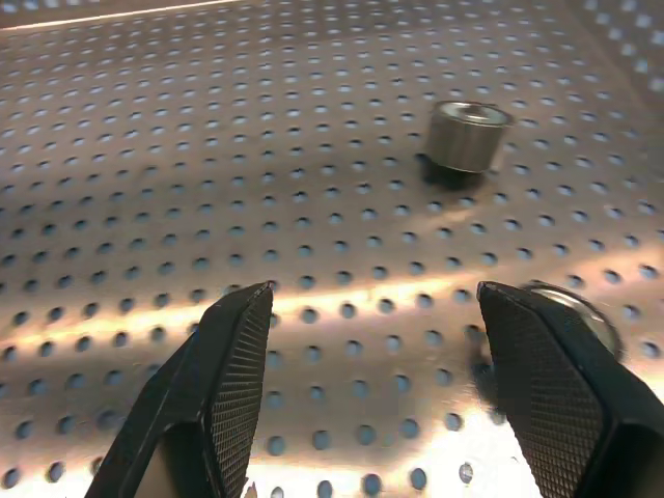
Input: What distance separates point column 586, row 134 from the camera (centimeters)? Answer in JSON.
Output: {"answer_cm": 21.1}
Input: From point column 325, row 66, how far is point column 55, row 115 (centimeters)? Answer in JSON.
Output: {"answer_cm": 16.9}
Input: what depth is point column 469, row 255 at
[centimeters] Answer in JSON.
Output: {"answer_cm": 17.7}
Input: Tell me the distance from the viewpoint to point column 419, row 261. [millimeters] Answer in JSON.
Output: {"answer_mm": 176}
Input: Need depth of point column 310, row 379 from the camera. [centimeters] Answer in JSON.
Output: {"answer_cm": 15.1}
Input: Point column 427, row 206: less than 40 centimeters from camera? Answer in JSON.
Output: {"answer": true}
